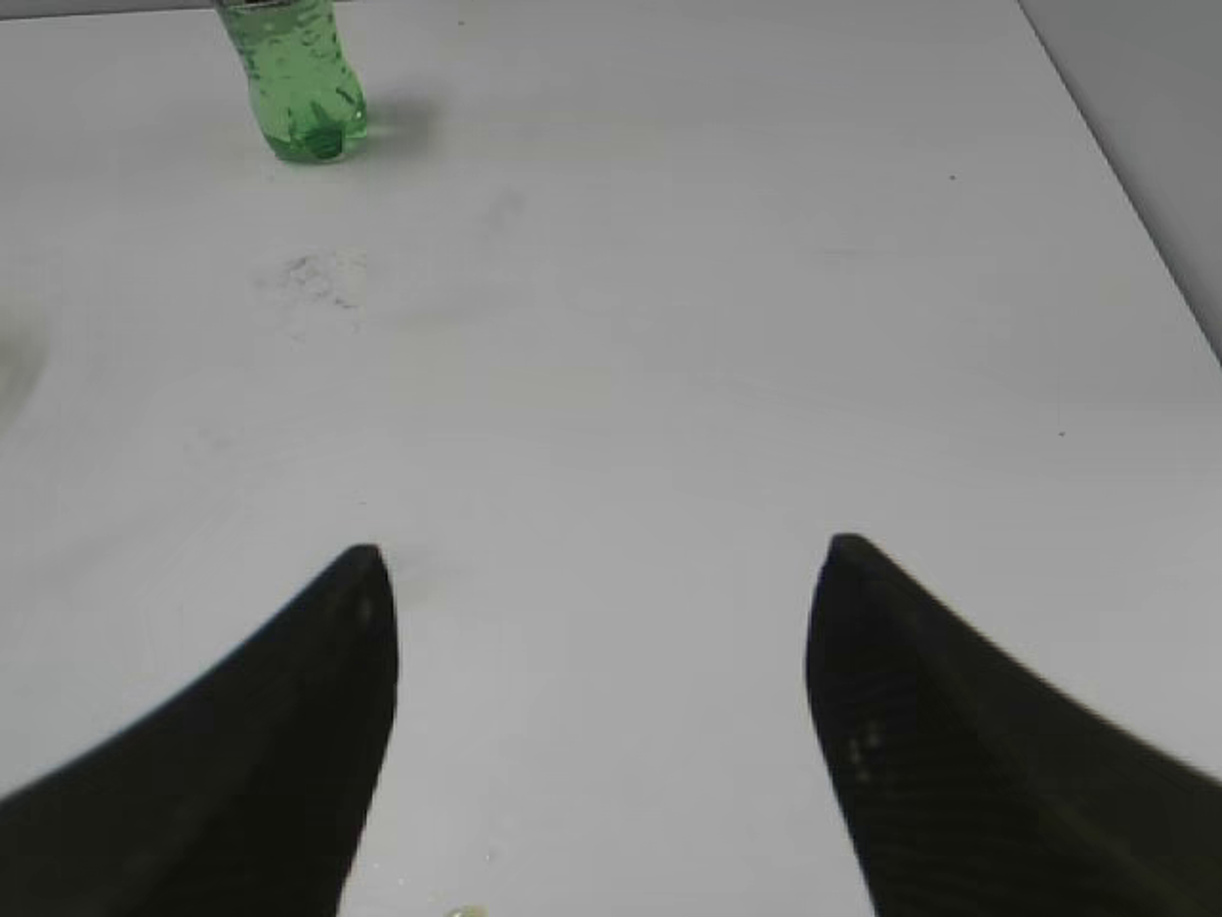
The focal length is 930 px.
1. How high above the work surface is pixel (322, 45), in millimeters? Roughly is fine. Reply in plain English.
Its height is 60 mm.
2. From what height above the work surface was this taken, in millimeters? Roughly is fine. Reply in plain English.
The camera is at 336 mm.
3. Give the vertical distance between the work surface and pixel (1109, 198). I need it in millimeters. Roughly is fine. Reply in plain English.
It's 0 mm up.
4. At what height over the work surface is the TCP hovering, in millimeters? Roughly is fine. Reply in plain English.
I'd estimate 224 mm.
